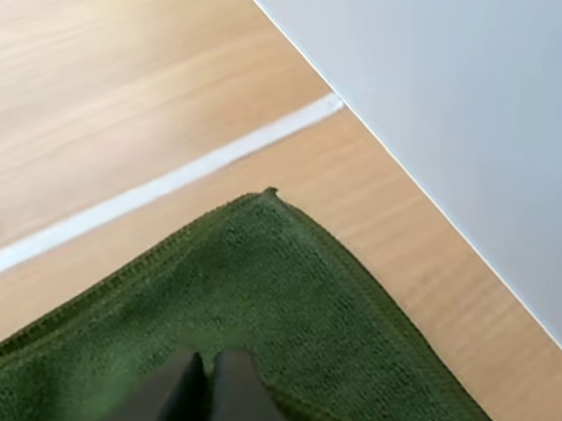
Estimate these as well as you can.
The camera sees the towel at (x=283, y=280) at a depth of 22.9 centimeters.
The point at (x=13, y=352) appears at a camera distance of 23.0 centimeters.
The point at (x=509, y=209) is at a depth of 21.4 centimeters.
